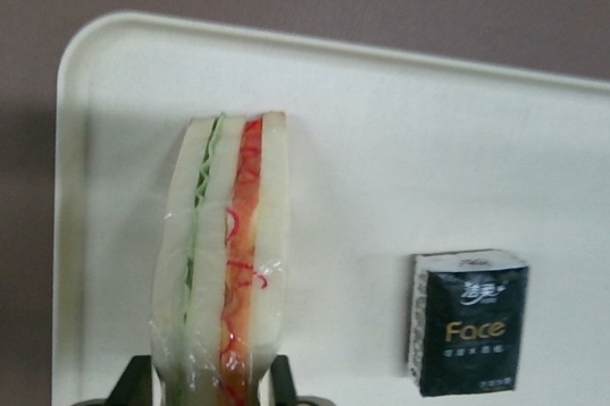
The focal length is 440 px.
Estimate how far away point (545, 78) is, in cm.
22.8
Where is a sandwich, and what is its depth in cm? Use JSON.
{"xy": [225, 264], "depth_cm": 14.4}
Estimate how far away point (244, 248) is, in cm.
14.5
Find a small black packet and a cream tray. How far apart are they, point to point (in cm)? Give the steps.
Small black packet: at (468, 322), depth ≈ 22.8 cm
Cream tray: at (357, 128), depth ≈ 22.4 cm
Gap across the image ≈ 11.6 cm
Depth gap = 22.8 - 22.4 = 0.4 cm
Distance = sqrt(gap across the image^2 + depth gap^2) = sqrt(11.6^2 + 0.4^2) = 11.6 cm
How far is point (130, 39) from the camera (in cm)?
20.5
